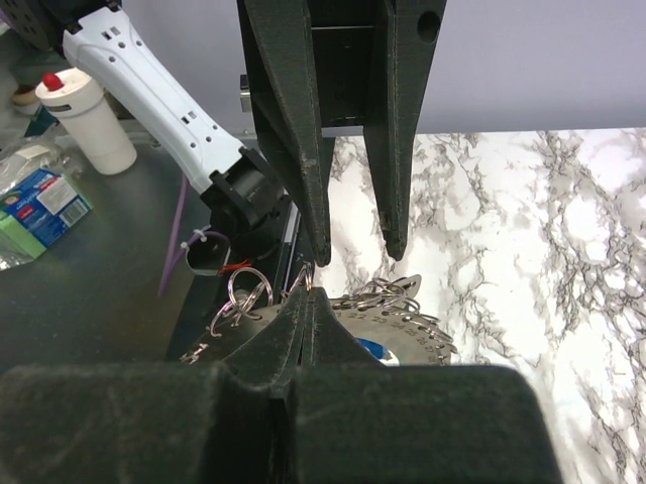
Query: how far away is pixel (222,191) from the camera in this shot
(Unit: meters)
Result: 0.424 m.
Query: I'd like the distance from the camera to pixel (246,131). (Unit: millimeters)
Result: 735 mm.
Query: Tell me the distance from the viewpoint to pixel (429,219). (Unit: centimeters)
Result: 55.3 cm.
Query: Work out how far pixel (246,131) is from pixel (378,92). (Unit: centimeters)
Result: 62.2 cm.
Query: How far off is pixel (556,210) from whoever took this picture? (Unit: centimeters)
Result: 53.4 cm.
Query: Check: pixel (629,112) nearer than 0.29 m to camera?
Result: No.
